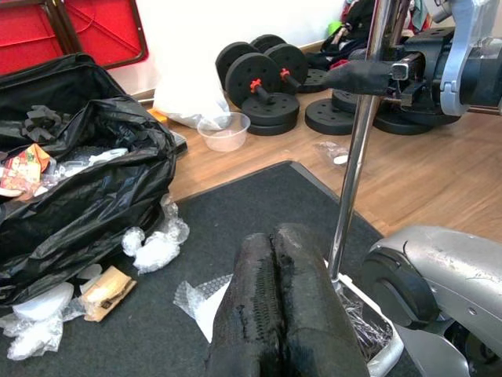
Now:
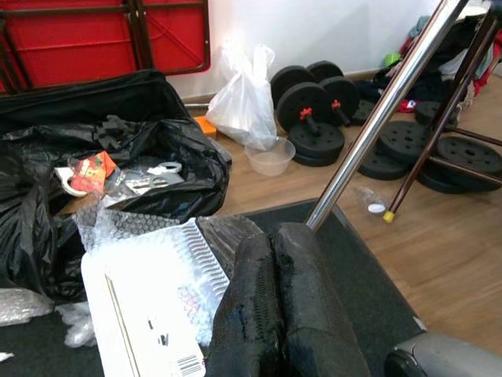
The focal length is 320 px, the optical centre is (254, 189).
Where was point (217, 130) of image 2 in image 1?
[168, 119]
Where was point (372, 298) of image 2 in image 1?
[352, 243]
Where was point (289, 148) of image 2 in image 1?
[244, 121]
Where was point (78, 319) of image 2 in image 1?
[22, 328]
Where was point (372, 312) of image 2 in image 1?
[354, 257]
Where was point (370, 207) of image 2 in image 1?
[336, 160]
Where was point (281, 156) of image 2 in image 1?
[237, 131]
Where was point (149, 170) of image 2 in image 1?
[91, 159]
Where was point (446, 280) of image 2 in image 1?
[424, 213]
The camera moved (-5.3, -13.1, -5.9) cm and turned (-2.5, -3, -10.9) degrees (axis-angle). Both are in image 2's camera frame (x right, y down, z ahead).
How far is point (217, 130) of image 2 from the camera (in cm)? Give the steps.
Same point in image 1: (168, 119)
Lens distortion: small
Without the rotation = (168, 119) rotated by (2.5, 3, 10.9) degrees = (201, 92)
Parallax in y = 92 - 130 = -38 px
Pixels from centre = 92 - 189 = -97 px
Depth = (focal length * move down - pixels from centre * move ahead) / parallax = (320 * (-13.1) - (-97) * (-5.9)) / (-38) = (-4192 - 572.3) / (-38) = -4764.3 / (-38) = 125.4 cm
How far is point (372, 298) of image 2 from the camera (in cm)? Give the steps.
Same point in image 1: (352, 243)
Lens distortion: small
Without the rotation = (352, 243) rotated by (2.5, 3, 10.9) degrees = (359, 249)
Parallax in y = 249 - 298 = -49 px
Pixels from centre = 249 - 189 = 60 px
Depth = (focal length * move down - pixels from centre * move ahead) / parallax = (320 * (-13.1) - 60 * (-5.9)) / (-49) = (-4192 - (-354)) / (-49) = -3838 / (-49) = 78.3 cm
